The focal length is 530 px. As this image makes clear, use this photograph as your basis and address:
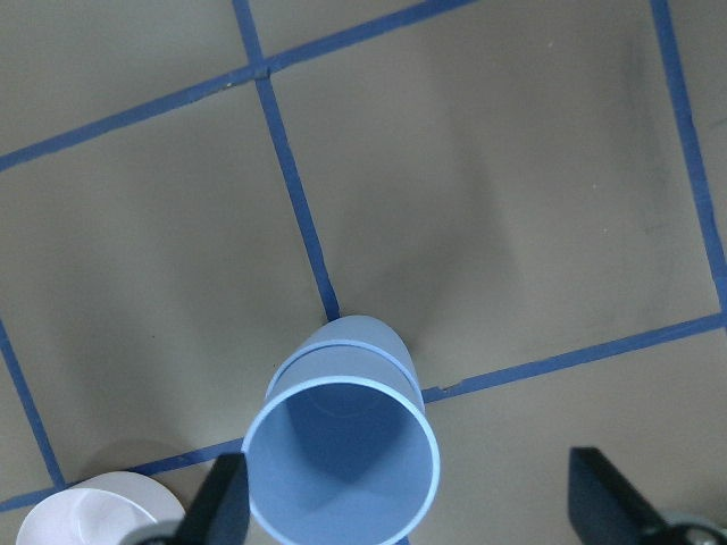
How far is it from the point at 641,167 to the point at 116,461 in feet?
1.342

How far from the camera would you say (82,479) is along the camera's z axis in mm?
390

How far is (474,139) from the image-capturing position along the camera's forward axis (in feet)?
1.078

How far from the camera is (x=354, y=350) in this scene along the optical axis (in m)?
0.256

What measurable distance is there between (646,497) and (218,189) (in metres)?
0.352

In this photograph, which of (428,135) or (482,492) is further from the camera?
(482,492)

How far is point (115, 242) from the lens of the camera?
0.360m

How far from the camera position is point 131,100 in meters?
0.345

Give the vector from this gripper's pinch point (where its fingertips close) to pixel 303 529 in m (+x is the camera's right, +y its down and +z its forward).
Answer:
(-0.040, 0.058, 0.078)

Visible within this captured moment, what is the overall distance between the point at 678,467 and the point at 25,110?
0.496 meters

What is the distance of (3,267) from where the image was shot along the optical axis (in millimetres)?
371

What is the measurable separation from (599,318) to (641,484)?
0.388 ft

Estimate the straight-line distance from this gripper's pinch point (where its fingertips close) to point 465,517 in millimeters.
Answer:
242

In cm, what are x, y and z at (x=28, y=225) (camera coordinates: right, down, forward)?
(-23.3, -3.3, 36.4)

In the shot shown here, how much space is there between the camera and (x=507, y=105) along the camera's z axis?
1.062 feet

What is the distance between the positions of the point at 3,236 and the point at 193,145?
0.153 metres

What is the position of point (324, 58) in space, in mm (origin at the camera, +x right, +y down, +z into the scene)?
(-26, -134, 330)

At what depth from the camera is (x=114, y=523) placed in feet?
1.277

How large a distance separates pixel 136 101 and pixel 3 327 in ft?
0.624

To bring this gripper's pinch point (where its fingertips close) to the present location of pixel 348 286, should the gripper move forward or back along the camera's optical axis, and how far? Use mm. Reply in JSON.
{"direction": "forward", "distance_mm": 190}

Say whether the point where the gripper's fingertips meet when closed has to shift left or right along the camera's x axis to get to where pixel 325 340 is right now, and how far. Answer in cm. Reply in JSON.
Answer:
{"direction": "left", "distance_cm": 3.3}

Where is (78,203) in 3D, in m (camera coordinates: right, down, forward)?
(-0.195, -0.047, 0.359)

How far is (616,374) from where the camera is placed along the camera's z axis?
342 mm

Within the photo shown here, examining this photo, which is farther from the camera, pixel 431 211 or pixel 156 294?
pixel 156 294
